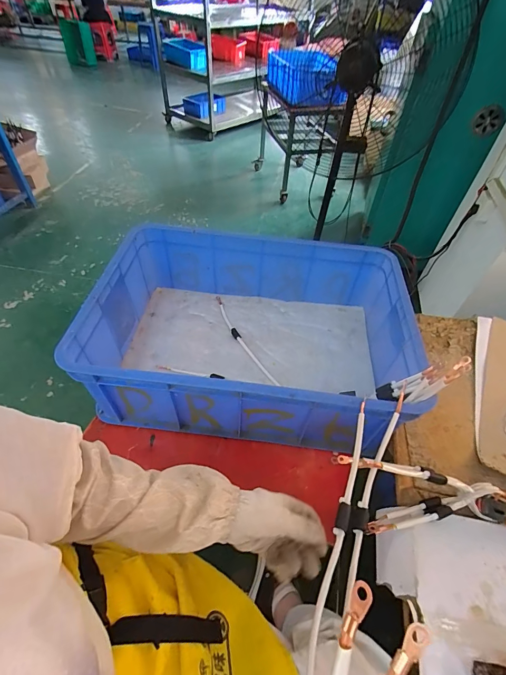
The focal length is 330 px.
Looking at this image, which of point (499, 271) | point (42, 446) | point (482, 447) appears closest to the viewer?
point (42, 446)

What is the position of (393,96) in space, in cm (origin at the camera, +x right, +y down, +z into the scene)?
(97.1, -166.7, 225.0)

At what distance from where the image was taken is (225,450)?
62.9 cm

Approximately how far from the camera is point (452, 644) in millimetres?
401

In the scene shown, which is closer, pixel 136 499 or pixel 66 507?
pixel 66 507

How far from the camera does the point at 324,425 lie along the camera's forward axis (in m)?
0.584

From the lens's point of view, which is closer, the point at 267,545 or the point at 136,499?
the point at 136,499

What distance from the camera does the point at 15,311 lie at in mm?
1846

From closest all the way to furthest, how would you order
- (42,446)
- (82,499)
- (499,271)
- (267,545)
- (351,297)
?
(42,446) → (82,499) → (267,545) → (351,297) → (499,271)

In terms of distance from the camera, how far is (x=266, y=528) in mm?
389

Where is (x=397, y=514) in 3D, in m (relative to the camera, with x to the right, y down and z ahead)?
(0.220, 0.270, 0.495)

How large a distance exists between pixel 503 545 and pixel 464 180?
72.72 inches

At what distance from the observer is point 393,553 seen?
47.9 centimetres

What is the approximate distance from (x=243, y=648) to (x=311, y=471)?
27.9cm

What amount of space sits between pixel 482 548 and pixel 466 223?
134.9 cm

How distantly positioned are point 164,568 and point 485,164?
1.747 metres

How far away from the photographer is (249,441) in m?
0.636

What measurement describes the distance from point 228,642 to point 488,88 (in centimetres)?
193.0

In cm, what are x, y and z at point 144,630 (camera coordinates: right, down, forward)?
(-11.5, 31.0, 34.5)

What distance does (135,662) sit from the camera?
329mm

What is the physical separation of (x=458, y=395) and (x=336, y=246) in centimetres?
41.4

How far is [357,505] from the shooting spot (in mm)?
434
